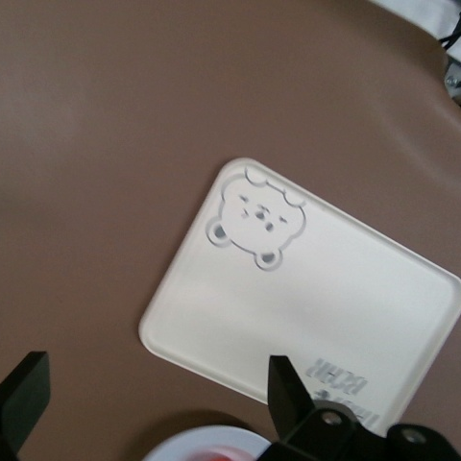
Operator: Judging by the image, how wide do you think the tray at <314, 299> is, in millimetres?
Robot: approx. 268 millimetres
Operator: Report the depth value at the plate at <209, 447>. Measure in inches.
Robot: approx. 18.5 inches
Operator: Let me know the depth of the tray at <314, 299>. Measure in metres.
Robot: approx. 0.477 metres
